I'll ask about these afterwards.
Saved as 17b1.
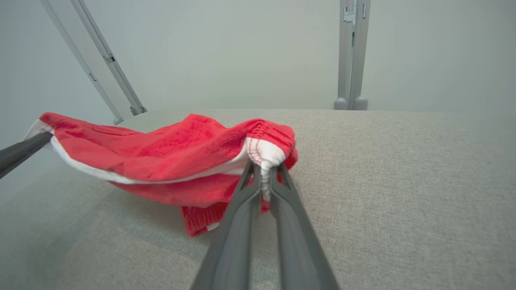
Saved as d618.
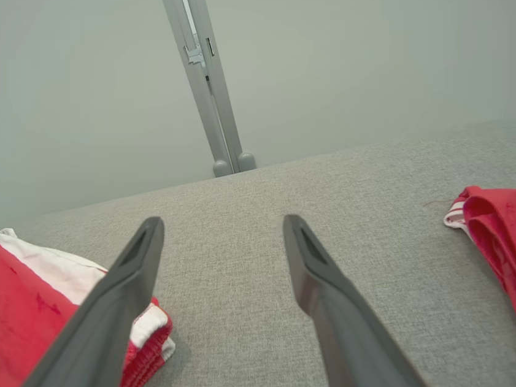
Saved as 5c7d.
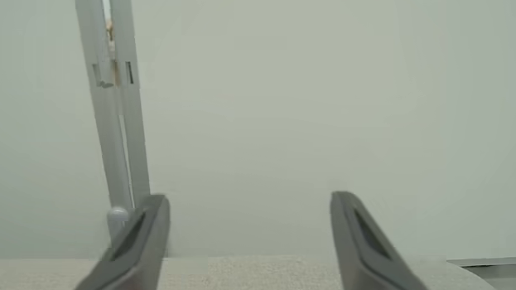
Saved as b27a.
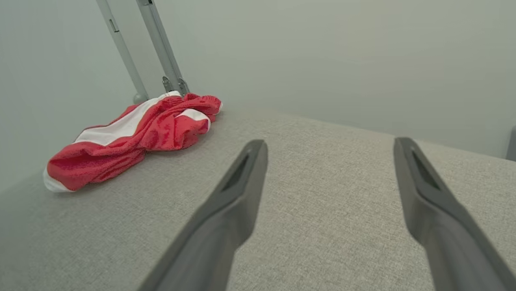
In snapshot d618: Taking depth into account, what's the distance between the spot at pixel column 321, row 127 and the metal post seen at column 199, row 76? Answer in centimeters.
27.6 centimetres

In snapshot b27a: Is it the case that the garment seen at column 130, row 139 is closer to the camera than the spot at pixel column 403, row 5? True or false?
True.

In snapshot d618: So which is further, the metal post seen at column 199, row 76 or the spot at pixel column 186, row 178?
I'd go with the spot at pixel column 186, row 178.

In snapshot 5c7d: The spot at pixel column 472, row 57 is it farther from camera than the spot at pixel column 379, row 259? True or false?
True.

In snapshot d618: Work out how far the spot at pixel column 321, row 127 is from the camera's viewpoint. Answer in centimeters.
The depth is 67.4 centimetres.

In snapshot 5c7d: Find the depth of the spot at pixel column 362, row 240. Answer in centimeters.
Estimated at 9.0 centimetres.

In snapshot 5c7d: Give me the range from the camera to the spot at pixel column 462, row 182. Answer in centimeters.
Close to 73.3 centimetres.

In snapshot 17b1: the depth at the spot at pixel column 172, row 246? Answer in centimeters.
Maybe 20.4 centimetres.

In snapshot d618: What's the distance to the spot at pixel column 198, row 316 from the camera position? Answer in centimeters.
Roughly 20.6 centimetres from the viewpoint.

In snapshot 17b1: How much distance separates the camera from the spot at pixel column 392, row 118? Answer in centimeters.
It's about 30.2 centimetres away.

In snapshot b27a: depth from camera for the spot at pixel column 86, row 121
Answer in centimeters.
About 86.1 centimetres from the camera.

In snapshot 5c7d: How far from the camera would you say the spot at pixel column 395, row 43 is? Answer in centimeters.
Close to 63.3 centimetres.

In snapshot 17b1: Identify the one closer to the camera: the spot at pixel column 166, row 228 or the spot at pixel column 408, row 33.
It looks like the spot at pixel column 166, row 228 is nearer.

